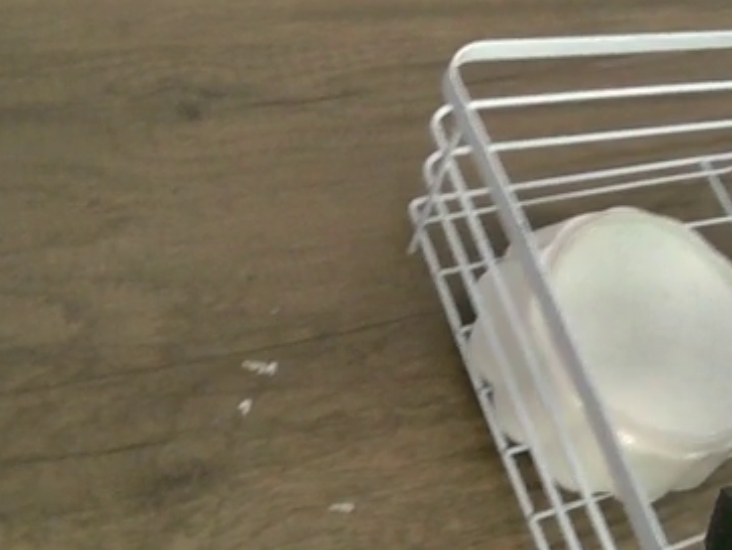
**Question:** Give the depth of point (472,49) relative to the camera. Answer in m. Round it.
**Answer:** 0.32

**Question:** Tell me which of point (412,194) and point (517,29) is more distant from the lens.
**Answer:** point (517,29)

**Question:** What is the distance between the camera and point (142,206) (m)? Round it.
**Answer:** 0.38

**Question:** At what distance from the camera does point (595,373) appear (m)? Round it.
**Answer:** 0.34

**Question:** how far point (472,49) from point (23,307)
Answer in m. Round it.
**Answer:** 0.22

